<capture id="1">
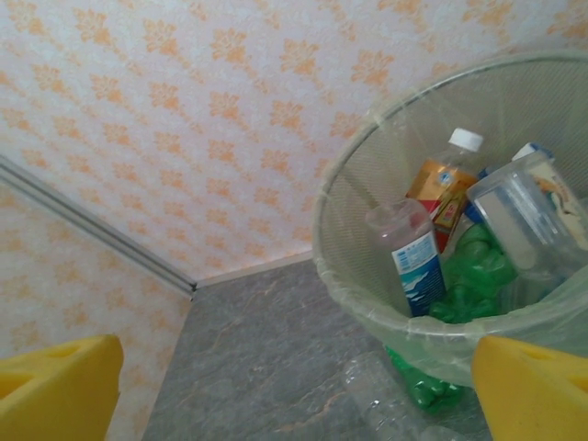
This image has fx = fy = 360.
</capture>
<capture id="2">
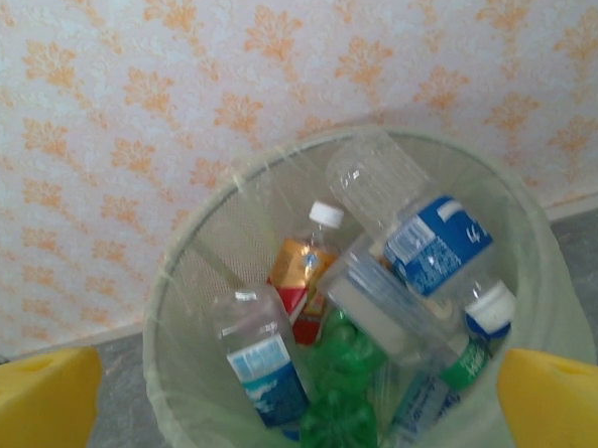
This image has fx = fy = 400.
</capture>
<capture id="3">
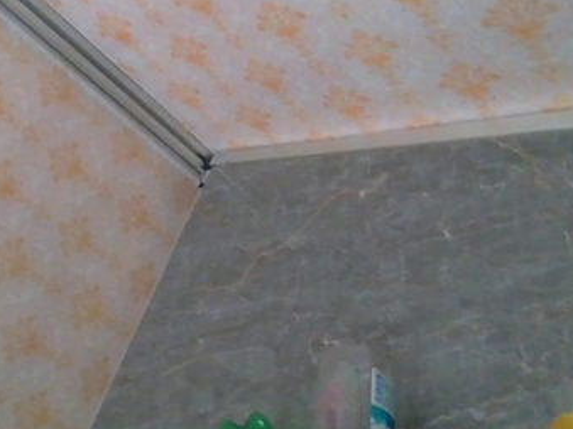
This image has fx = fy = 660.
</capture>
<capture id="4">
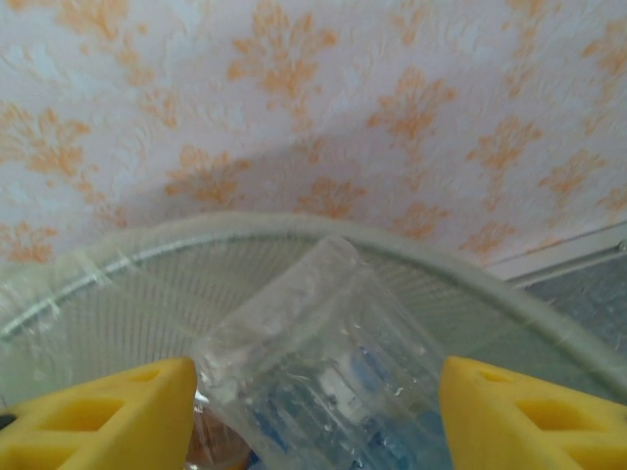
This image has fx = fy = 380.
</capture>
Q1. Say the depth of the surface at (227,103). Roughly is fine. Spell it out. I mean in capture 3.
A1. Eighty-two centimetres.

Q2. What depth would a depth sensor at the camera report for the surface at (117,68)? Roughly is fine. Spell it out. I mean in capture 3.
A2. Eighty-three centimetres.

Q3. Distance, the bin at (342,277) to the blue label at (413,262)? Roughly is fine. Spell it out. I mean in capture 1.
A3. Seven centimetres.

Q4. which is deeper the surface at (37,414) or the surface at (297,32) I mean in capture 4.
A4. The surface at (297,32).

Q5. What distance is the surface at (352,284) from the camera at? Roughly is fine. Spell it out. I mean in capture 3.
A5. Sixty-three centimetres.

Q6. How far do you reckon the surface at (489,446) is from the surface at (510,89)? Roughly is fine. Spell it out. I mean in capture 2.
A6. Thirty-nine centimetres.

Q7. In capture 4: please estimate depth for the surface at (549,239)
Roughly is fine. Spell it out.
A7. Forty-one centimetres.

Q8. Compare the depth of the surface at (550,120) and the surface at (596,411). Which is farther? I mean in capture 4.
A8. The surface at (550,120).

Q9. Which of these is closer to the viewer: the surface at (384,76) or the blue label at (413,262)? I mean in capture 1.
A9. The blue label at (413,262).

